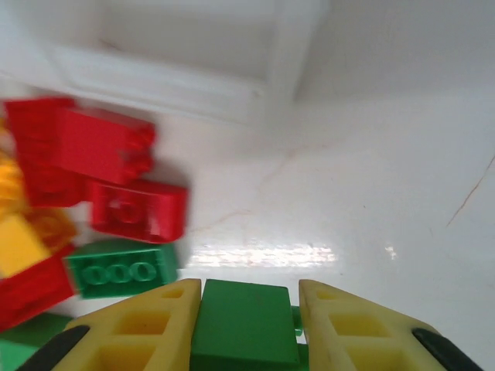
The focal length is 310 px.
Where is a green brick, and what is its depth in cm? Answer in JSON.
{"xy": [116, 267], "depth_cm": 19.1}
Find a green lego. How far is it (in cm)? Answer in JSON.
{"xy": [21, 340], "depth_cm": 20.8}
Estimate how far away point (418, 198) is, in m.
0.178
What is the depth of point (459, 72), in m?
0.158
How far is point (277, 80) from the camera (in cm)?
17.0
